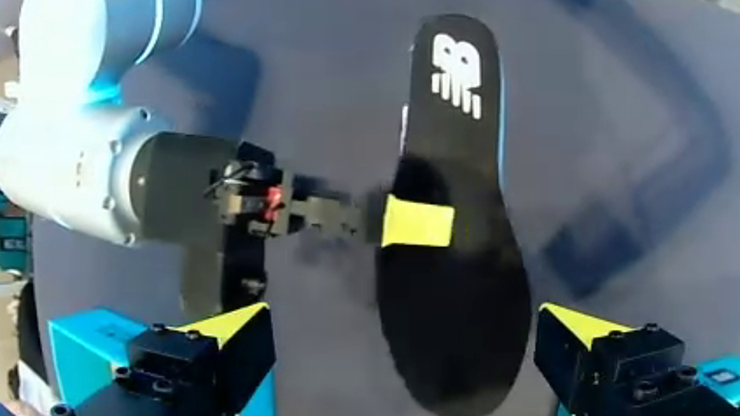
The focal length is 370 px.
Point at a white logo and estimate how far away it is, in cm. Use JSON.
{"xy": [457, 58], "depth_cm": 22.7}
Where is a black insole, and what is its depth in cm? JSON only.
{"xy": [453, 303], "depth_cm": 19.8}
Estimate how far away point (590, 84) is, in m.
0.469
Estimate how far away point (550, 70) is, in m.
0.475
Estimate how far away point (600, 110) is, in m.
0.463
